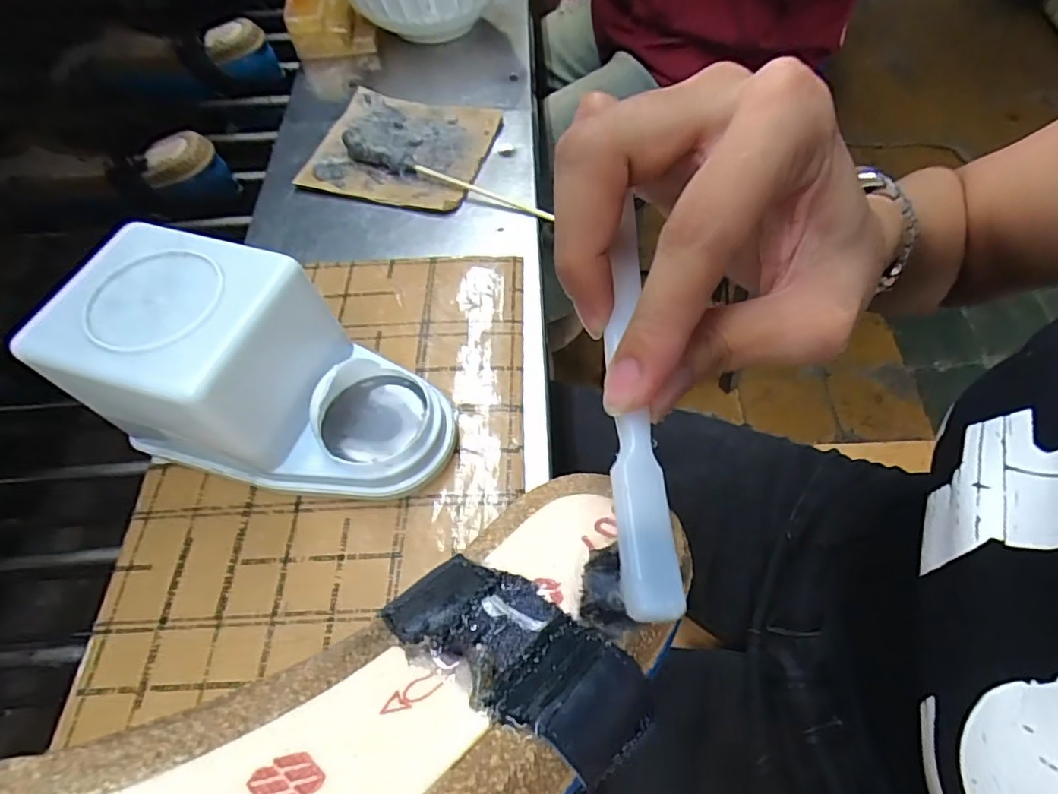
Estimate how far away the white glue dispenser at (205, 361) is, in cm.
32.0
